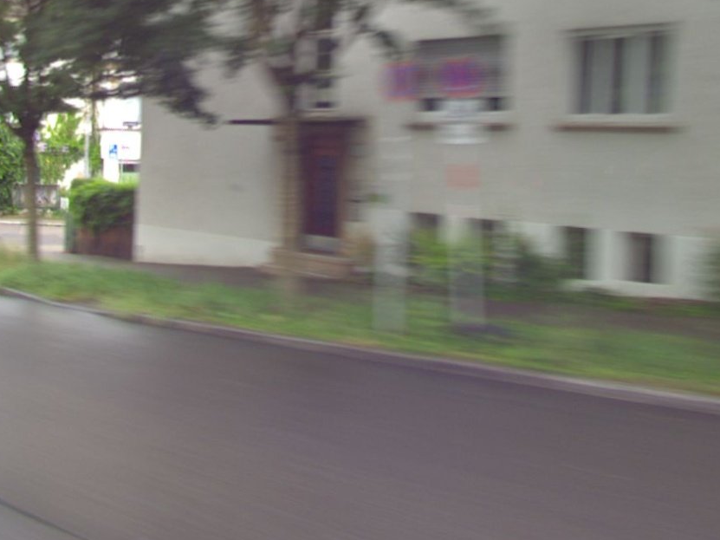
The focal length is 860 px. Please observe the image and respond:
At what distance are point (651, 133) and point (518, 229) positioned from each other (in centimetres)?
230

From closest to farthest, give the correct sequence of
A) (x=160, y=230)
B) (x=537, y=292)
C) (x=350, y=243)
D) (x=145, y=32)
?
(x=145, y=32) < (x=537, y=292) < (x=350, y=243) < (x=160, y=230)

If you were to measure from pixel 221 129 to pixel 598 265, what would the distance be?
25.2 ft

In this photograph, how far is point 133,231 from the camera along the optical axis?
742 inches

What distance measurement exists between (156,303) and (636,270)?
21.2 feet

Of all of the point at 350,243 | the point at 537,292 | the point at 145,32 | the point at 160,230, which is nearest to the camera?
the point at 145,32

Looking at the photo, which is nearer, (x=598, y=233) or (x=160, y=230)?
(x=598, y=233)

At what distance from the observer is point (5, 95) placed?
15.5 meters

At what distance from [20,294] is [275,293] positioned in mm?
4044

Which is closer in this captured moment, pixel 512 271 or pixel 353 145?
pixel 512 271

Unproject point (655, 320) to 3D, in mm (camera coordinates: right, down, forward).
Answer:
(3244, 514, 10349)

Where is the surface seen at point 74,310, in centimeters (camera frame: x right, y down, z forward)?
(-384, 56, 1136)

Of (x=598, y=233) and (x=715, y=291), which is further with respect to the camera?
(x=598, y=233)

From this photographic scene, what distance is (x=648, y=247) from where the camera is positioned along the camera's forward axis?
12.3 meters

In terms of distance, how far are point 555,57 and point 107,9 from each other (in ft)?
20.8

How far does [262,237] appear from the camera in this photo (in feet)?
53.3

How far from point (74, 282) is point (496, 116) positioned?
6.84 m

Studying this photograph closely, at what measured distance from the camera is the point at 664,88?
1182 centimetres

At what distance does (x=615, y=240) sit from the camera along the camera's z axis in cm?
1241

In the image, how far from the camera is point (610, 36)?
12.2 meters

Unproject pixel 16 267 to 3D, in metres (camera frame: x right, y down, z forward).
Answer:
(-6.11, -0.01, 14.81)

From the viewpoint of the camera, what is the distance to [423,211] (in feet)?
46.5

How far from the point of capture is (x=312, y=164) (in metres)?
15.7
